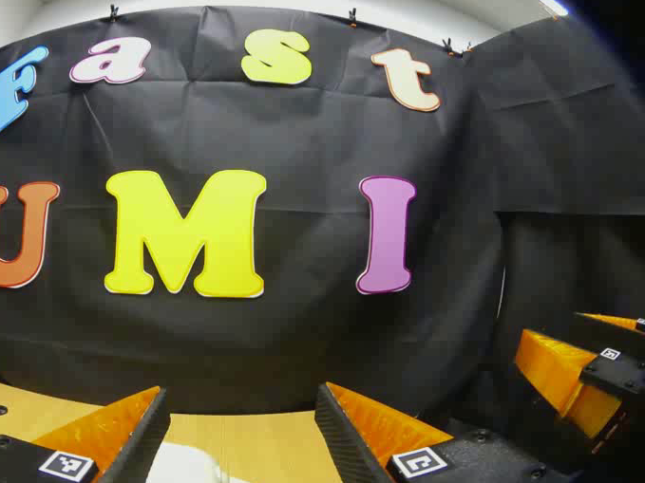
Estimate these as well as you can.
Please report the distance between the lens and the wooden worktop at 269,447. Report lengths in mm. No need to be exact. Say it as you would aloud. Four hundred forty millimetres.
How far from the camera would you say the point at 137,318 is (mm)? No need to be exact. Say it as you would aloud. Four hundred eighty-three millimetres.
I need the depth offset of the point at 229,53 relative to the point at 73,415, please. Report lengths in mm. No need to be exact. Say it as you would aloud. Two hundred fourteen millimetres.
